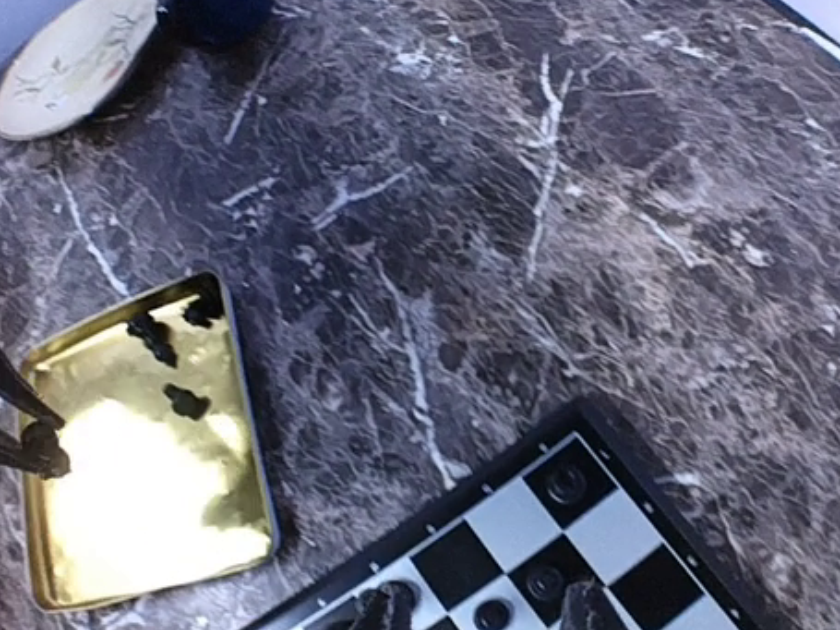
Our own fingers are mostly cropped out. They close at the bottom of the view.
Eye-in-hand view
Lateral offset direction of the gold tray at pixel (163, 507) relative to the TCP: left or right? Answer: left
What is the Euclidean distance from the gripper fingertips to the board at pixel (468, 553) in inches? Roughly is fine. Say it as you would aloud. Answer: seven inches
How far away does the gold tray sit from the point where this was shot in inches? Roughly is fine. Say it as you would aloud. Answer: twelve inches
